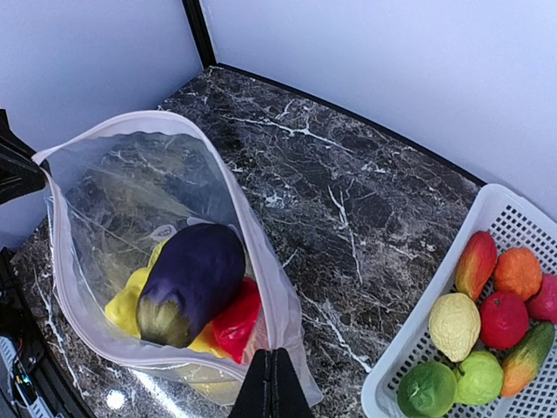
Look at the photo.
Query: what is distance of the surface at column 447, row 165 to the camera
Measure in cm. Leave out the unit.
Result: 48.0
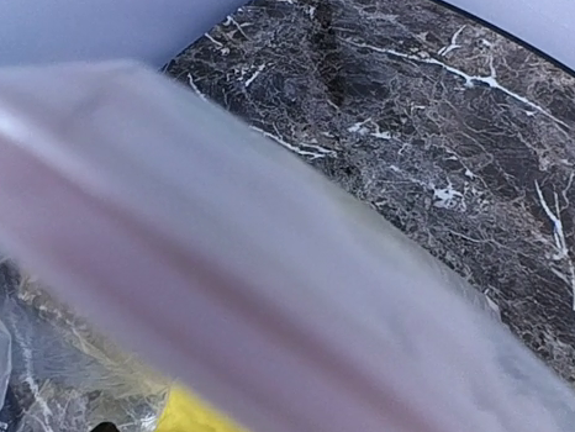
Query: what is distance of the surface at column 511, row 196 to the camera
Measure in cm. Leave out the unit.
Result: 35.8
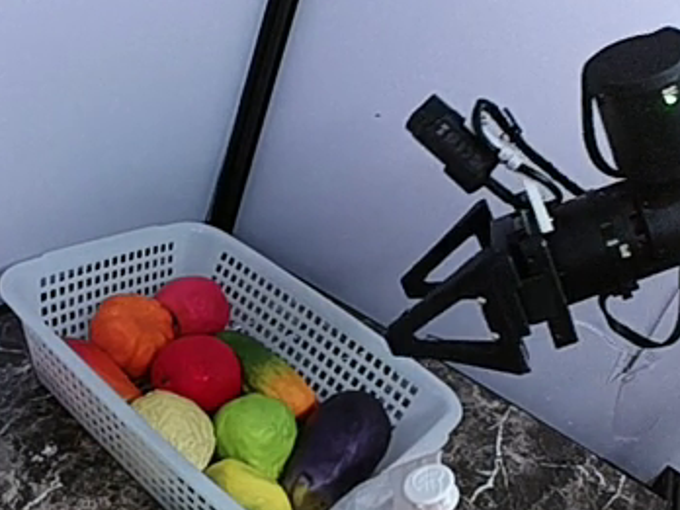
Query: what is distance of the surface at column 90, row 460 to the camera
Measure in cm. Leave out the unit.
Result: 50.0
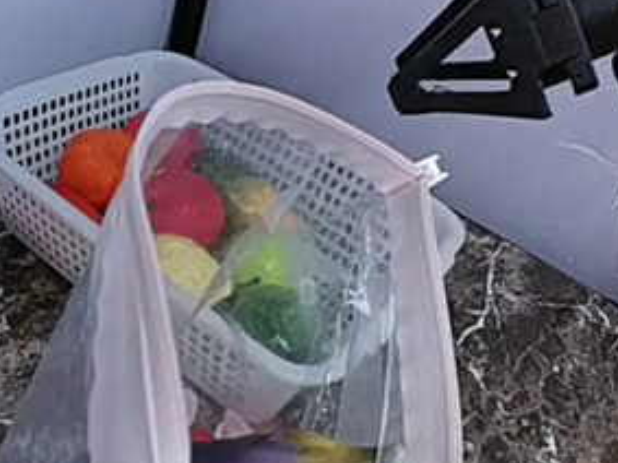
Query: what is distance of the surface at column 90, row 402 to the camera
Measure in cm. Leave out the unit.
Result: 10.7
